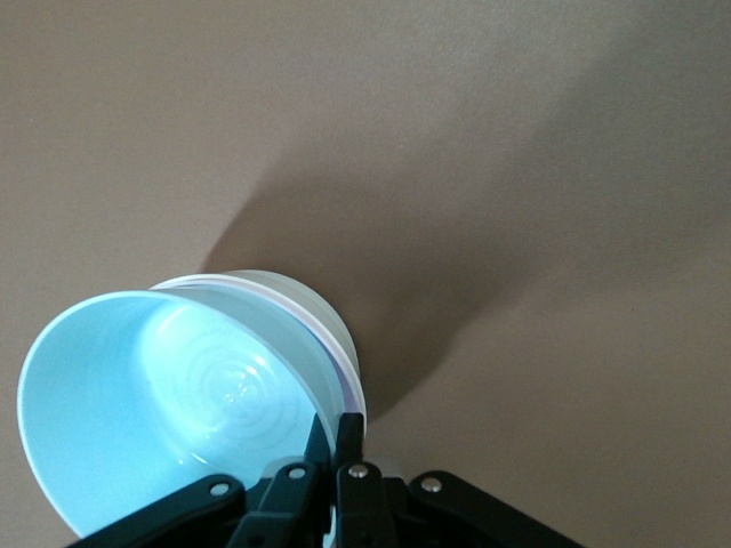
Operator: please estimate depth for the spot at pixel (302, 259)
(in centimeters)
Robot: Around 21.0cm.
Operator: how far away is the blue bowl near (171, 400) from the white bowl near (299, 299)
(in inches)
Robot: Estimated: 3.1in.
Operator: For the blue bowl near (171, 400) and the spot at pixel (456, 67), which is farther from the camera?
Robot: the blue bowl near (171, 400)
